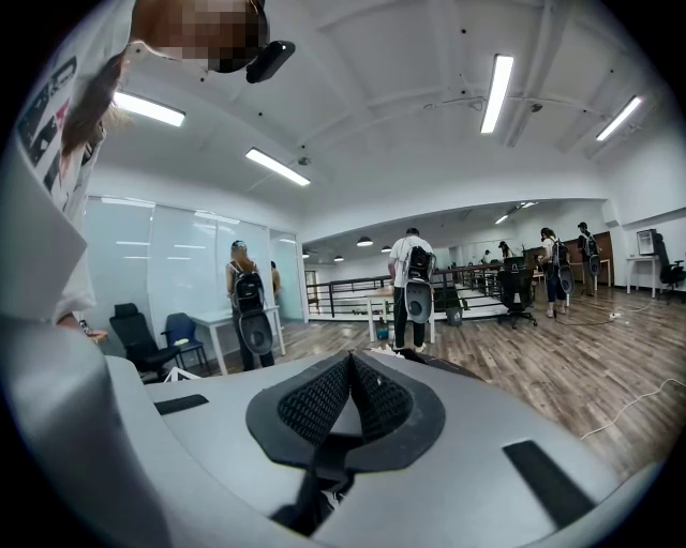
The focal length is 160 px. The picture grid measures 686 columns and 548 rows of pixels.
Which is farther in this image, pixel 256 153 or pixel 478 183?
pixel 478 183

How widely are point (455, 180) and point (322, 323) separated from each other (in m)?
4.30

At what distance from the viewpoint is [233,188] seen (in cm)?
253.2

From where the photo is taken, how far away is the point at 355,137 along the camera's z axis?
8.473ft

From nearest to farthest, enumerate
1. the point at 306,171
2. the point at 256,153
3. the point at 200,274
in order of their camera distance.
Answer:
the point at 256,153 < the point at 200,274 < the point at 306,171

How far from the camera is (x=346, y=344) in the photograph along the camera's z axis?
8.110ft

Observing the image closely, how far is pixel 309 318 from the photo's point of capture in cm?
426.9

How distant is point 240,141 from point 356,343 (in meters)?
3.97

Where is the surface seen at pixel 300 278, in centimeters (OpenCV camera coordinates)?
(-132.9, 16.6, 409.1)

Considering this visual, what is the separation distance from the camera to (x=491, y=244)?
173.61 inches

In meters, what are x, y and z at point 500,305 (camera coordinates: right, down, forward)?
(3.081, 0.691, 2.632)

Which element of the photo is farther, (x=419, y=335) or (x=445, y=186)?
(x=445, y=186)

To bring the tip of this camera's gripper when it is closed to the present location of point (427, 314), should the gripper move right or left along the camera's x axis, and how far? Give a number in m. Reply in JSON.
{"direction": "right", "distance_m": 0.814}

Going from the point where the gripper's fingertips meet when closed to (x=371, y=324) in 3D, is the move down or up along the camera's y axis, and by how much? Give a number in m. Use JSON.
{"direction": "down", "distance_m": 0.749}

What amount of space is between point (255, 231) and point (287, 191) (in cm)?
151.5

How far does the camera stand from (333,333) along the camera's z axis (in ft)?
10.01

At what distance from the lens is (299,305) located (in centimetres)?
401.6

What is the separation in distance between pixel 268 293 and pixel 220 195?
2.14m

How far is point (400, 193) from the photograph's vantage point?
3085 millimetres

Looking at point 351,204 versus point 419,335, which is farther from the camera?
point 351,204

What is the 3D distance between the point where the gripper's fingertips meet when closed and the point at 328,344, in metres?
2.70

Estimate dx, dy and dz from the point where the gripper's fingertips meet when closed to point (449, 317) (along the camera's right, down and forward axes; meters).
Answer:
(1.698, 0.726, 2.395)

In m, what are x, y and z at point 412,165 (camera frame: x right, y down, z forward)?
(1.270, -2.263, 2.932)

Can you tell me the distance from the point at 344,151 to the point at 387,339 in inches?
146.72

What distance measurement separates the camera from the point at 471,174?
2.46m

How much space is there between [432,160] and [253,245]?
13.292 feet

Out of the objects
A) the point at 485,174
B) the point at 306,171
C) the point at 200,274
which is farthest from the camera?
the point at 306,171
